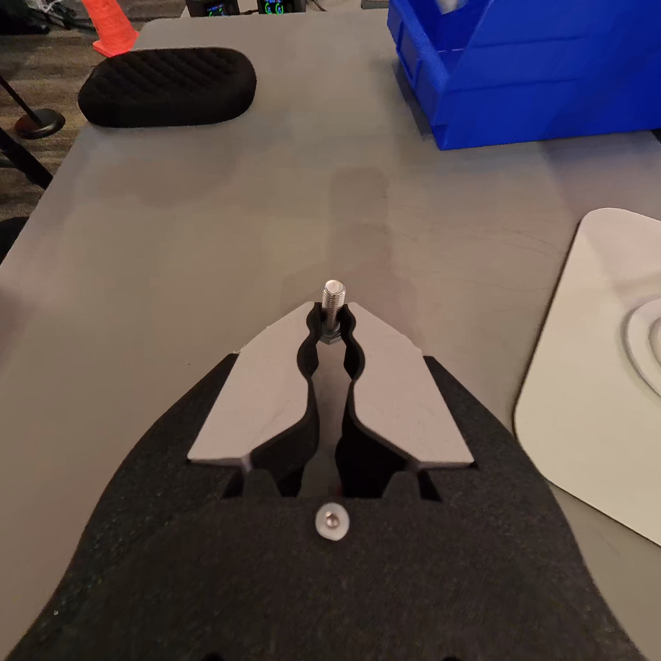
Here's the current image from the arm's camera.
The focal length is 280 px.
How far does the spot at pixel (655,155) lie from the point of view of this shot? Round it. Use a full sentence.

The distance between the lens and the spot at pixel (655,155) is 25 cm.

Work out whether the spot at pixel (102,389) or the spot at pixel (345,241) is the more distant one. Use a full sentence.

Checking the spot at pixel (102,389) against the spot at pixel (345,241), the farther from the camera turns out to be the spot at pixel (345,241).

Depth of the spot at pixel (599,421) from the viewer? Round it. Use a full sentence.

From where the picture was taken, the spot at pixel (599,421) is about 16 cm away.

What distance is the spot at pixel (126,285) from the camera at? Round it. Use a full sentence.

The spot at pixel (126,285) lies at roughly 21 cm from the camera.

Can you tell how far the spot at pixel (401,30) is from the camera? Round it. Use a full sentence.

From where the picture was taken, the spot at pixel (401,30) is about 28 cm away.

